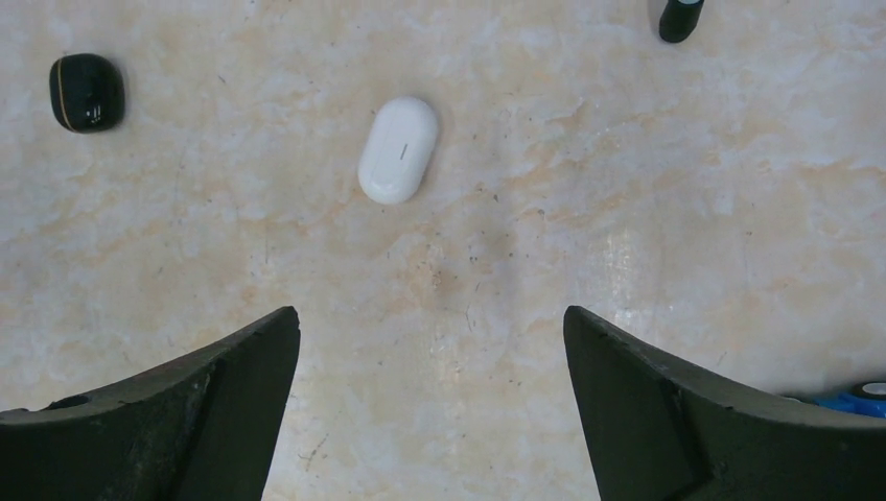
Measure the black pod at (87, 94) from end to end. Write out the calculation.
True span ≈ 5.2 cm
Opposite edges: (83, 53), (91, 131)
Span in pixels = √((91 - 83)² + (131 - 53)²) = 78 px
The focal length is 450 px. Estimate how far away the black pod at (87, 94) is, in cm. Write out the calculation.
Depth = focal length × true span / span in pixels = 450 × 5.2 / 78 = 30.0 cm
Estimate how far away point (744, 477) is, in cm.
6.2
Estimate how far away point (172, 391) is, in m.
0.078
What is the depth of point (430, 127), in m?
0.277
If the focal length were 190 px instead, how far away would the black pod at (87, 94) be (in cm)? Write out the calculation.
Depth = focal length × true span / span in pixels = 190 × 5.2 / 78 = 12.7 cm
